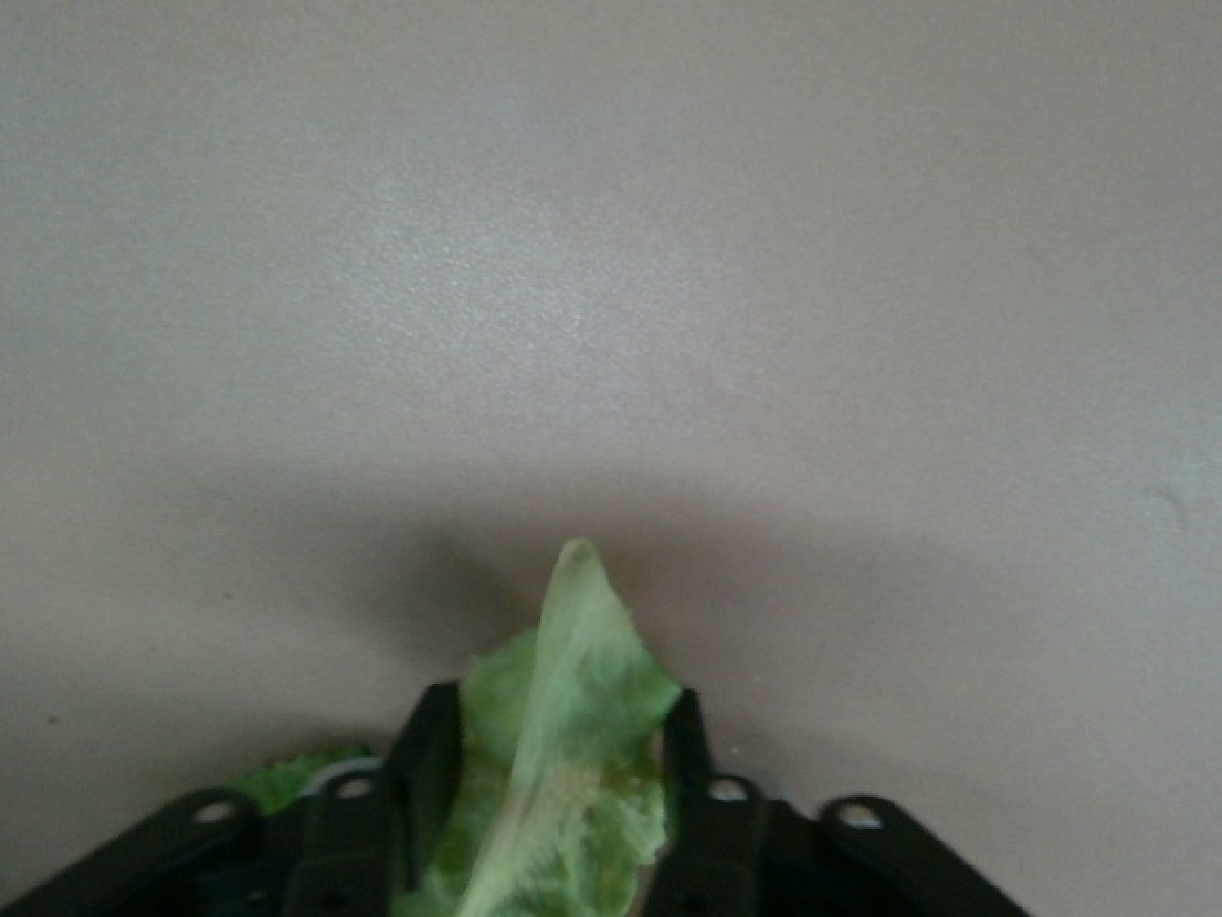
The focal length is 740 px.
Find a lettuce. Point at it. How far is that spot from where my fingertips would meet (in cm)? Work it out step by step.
Where the fingertips would meet: at (567, 730), depth: about 16.4 cm
Lettuce: at (558, 820), depth: about 13.0 cm
Ahead = object depth - fingertip depth = 13.0 - 16.4 = -3.4 cm
Right of the fingertips: about 0.1 cm
Down from the fingertips: about 0.3 cm
Straight-line distance = sqrt(ahead^2 + right^2 + down^2) = sqrt((-3.4)^2 + 0.1^2 + 0.3^2) = 3.4 cm
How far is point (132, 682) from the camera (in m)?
0.155
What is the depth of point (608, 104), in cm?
15.7
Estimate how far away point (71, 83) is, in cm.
15.1
